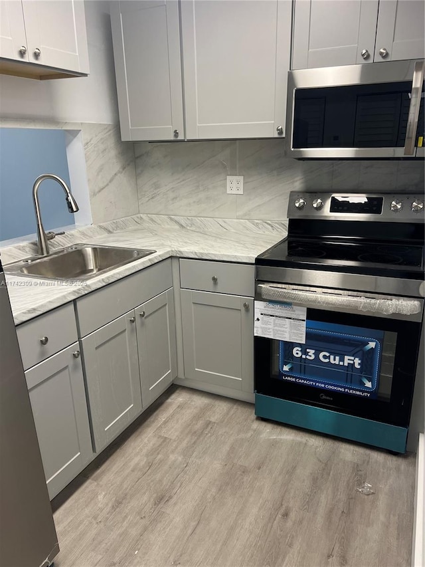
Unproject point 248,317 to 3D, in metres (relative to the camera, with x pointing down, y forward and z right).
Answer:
(0.18, 2.17, 0.19)

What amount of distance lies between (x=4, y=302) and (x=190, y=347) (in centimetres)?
137

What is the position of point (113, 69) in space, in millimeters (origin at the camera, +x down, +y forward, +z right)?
(-1312, 2566, -609)

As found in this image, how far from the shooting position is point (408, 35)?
174 cm

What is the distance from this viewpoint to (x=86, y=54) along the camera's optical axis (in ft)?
6.48

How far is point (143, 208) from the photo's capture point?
9.61ft

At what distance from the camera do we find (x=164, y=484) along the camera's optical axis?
1843 mm

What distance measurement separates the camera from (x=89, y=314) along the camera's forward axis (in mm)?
1732

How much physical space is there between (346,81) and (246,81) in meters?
0.51

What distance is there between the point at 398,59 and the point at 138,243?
5.01ft

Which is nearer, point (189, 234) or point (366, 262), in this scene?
point (366, 262)

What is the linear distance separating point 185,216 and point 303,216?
0.86m

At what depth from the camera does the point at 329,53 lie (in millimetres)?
1881

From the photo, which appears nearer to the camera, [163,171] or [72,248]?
[72,248]

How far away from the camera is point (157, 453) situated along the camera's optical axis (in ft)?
6.65

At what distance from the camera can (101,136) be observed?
253 centimetres

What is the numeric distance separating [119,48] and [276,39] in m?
0.92

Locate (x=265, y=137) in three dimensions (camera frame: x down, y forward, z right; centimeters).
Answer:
(-75, 215, 27)

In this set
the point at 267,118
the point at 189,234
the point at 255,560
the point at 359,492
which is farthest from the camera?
the point at 189,234

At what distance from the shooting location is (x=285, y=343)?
2.02m

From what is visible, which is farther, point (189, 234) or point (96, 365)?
point (189, 234)

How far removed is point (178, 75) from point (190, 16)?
0.27 m

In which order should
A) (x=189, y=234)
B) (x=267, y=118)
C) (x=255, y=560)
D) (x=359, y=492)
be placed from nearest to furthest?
(x=255, y=560)
(x=359, y=492)
(x=267, y=118)
(x=189, y=234)
